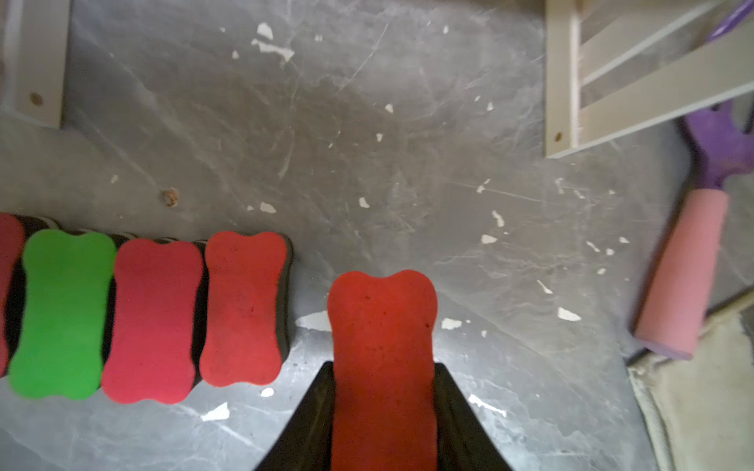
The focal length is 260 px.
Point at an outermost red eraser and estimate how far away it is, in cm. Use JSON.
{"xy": [381, 311], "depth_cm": 8.7}
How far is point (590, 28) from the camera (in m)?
0.15
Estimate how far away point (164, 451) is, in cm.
14.2
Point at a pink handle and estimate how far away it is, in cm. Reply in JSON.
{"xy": [671, 318], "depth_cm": 15.9}
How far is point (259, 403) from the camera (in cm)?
14.7
